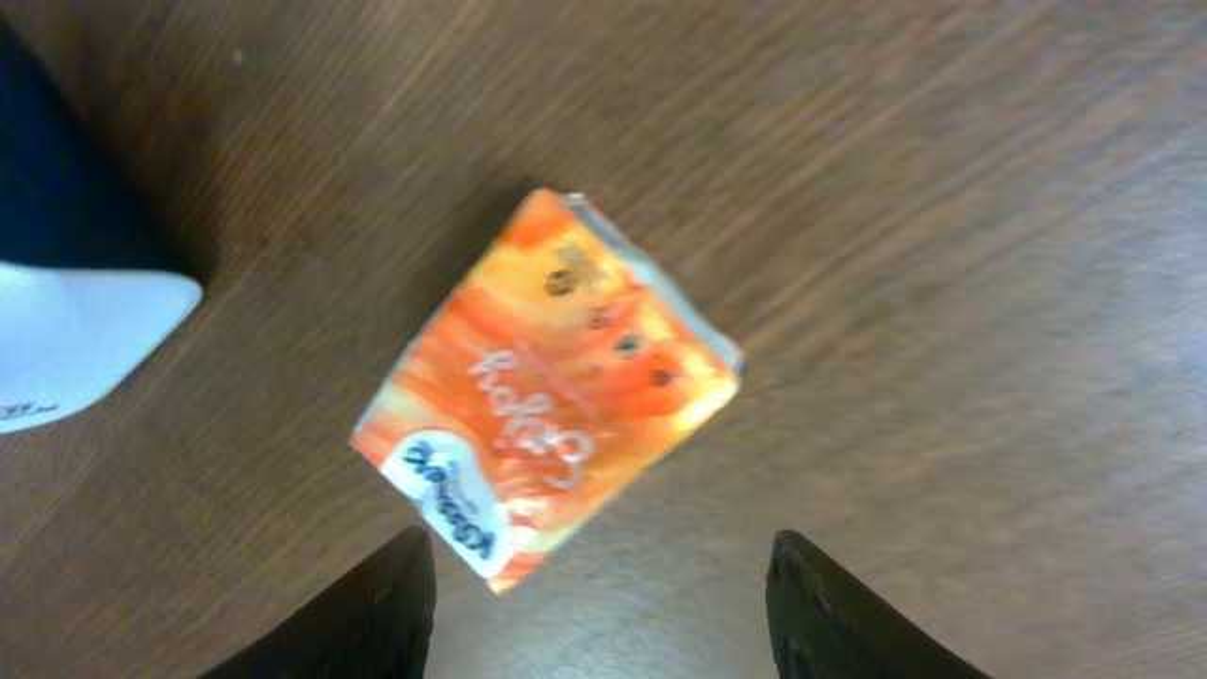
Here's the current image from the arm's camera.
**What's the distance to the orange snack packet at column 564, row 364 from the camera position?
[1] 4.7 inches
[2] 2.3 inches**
1

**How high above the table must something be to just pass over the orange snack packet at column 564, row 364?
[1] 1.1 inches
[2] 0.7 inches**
1

